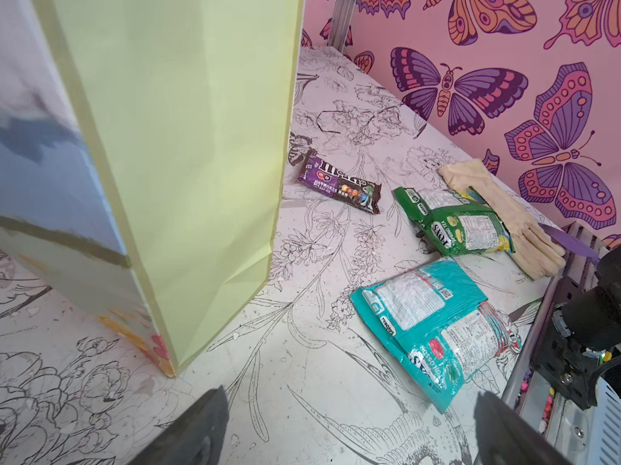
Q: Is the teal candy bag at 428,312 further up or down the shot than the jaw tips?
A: up
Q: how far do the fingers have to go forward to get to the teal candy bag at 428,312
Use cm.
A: about 17.1 cm
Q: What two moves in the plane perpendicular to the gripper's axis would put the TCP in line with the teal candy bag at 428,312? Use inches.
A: right: 3.1 in, down: 4.0 in
